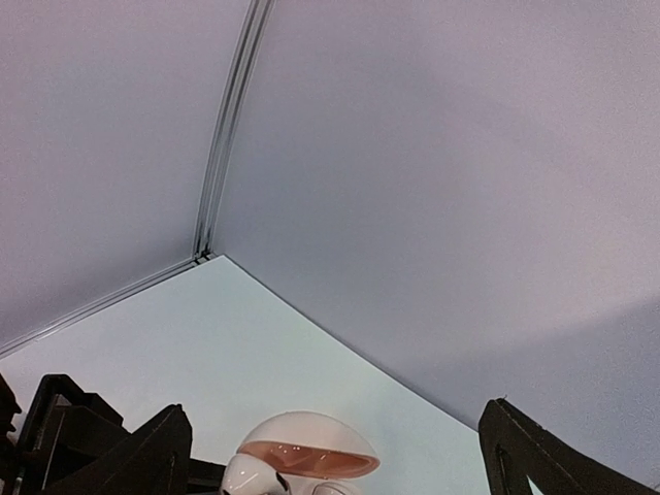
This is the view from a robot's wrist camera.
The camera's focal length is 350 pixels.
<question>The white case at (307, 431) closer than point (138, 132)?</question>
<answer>Yes</answer>
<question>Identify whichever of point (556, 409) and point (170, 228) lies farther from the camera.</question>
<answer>Point (170, 228)</answer>
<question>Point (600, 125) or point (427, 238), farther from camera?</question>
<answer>Point (427, 238)</answer>
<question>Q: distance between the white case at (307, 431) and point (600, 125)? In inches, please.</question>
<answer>19.5 inches</answer>
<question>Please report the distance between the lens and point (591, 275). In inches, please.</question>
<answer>16.4 inches</answer>
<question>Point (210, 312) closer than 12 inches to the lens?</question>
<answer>No</answer>
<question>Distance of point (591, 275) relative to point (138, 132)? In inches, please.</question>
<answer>29.2 inches</answer>
